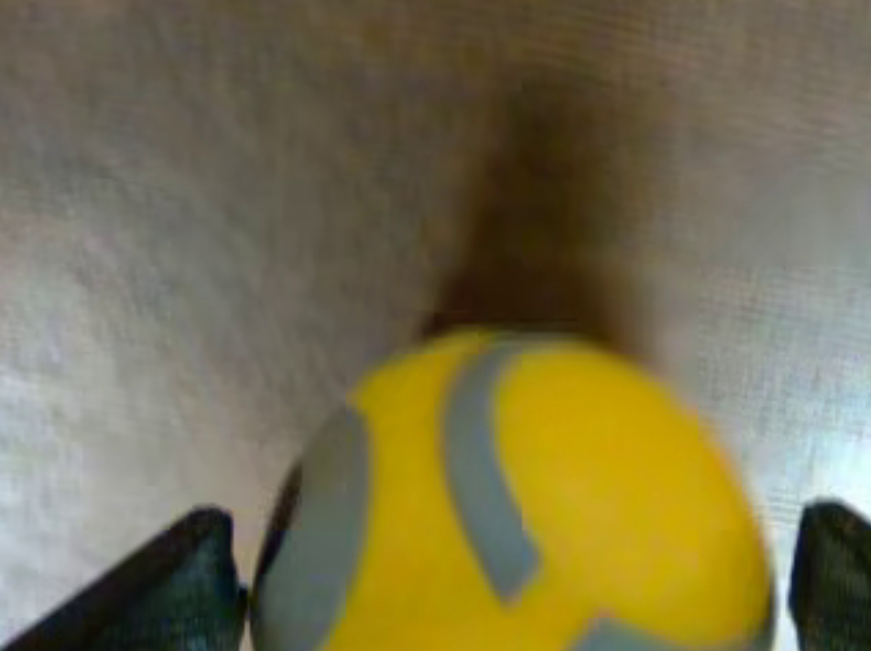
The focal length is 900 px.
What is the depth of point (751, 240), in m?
0.12
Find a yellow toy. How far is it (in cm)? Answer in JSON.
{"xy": [512, 578], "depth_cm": 8.2}
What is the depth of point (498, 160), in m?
0.12
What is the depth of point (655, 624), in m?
0.08
